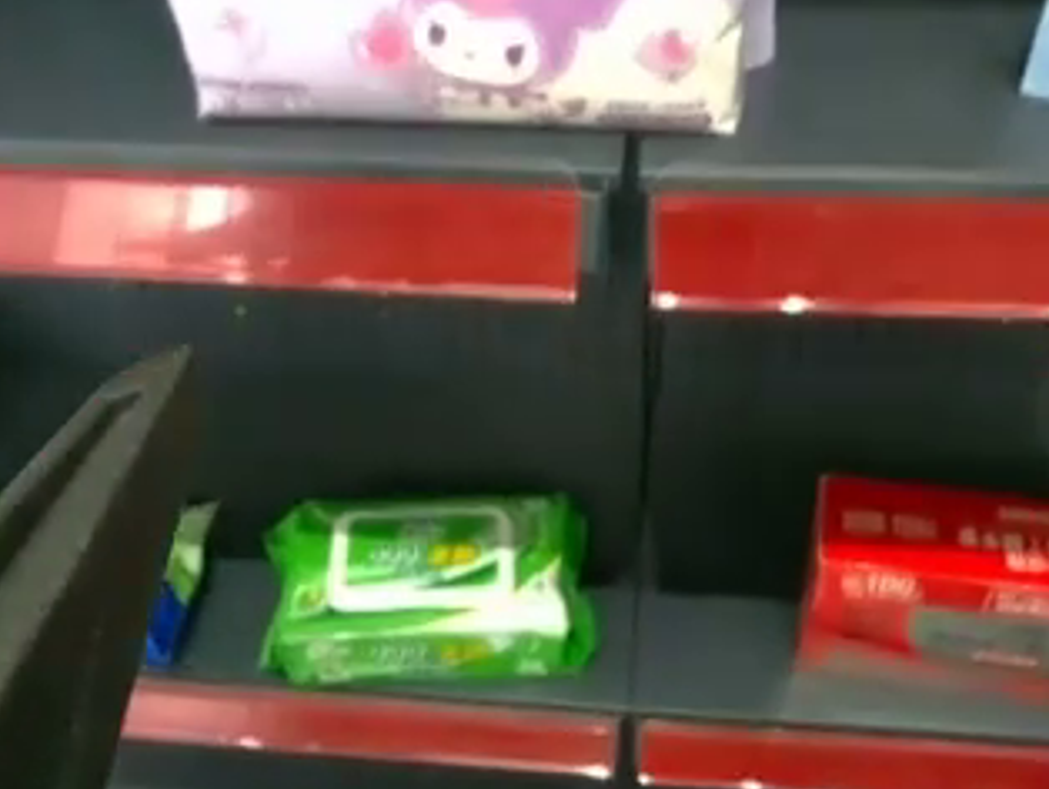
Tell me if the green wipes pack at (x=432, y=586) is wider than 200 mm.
no
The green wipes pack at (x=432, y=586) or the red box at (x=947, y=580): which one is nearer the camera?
the red box
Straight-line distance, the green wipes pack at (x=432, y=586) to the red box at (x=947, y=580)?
31.4 cm
